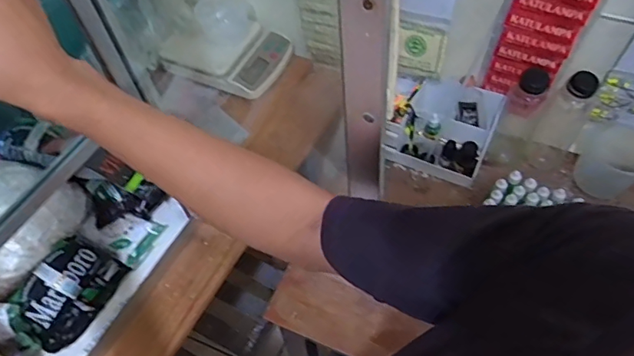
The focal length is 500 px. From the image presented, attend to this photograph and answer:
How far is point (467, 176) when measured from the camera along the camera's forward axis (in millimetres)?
853

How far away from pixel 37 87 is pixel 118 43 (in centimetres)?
15.3

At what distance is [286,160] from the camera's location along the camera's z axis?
2.974 ft

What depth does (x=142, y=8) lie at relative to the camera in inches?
33.70

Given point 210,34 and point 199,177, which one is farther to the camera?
point 210,34

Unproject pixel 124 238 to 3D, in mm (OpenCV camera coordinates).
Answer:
(-262, 83, 682)

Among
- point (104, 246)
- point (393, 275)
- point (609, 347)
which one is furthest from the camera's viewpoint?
point (104, 246)

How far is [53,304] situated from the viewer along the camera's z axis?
0.602 m

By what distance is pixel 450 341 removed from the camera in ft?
1.100

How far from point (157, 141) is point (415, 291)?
215 mm

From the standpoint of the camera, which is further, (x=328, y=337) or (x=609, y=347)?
(x=328, y=337)

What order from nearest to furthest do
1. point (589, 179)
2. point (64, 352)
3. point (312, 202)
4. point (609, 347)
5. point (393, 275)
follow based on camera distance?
point (609, 347)
point (393, 275)
point (312, 202)
point (64, 352)
point (589, 179)

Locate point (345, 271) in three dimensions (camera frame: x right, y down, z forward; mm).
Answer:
(22, 75, 402)

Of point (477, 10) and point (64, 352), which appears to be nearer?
point (64, 352)

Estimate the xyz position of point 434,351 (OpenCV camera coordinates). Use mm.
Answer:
(83, 122, 355)

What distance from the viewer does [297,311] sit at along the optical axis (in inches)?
30.24

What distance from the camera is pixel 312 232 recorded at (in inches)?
16.10

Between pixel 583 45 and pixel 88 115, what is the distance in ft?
2.170

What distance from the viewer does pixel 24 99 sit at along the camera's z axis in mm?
321

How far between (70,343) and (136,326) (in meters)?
0.087

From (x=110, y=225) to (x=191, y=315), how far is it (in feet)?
0.551

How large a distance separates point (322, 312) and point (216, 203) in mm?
428

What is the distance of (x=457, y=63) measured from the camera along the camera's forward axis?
82.9 centimetres
